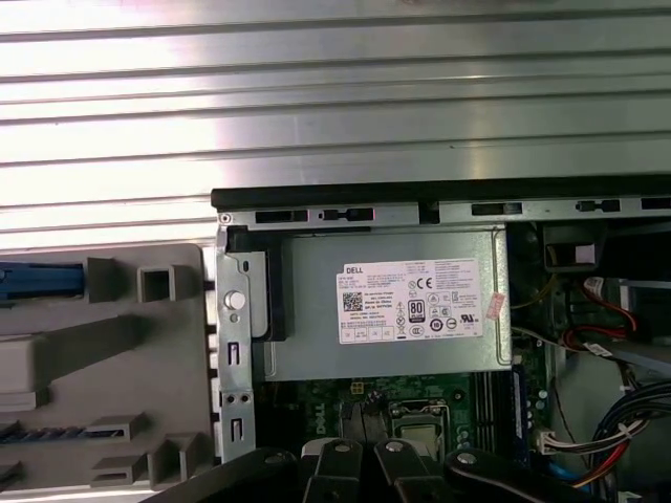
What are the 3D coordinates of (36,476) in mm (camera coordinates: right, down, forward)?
(-261, 192, 358)

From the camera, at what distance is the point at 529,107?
38.5 centimetres

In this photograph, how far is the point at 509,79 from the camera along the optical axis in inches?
15.18

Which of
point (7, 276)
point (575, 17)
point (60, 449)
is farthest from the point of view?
point (575, 17)

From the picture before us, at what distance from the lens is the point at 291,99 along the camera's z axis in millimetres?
381

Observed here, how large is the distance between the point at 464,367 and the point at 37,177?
39.6cm

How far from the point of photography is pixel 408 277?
221mm

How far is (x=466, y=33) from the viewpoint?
0.386 metres

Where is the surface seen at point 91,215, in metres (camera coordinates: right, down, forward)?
(-0.222, -0.037, 0.374)

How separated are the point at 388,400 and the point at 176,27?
0.388 meters

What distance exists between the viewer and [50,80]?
37.6 centimetres

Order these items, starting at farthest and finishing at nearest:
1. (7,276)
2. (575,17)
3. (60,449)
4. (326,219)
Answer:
(575,17)
(60,449)
(7,276)
(326,219)

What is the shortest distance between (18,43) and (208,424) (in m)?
0.387

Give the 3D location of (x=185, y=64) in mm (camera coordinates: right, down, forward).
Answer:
(-138, -176, 379)

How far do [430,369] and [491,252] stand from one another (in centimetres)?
7.1

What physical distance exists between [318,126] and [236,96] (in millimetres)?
80

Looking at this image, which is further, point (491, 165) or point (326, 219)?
point (491, 165)

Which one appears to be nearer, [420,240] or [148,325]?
[420,240]

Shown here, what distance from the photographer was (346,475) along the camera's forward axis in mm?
95

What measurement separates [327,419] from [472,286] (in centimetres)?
19.9

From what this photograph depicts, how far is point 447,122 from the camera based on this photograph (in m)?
0.384

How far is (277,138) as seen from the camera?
14.94 inches

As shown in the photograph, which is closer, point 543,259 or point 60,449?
point 543,259
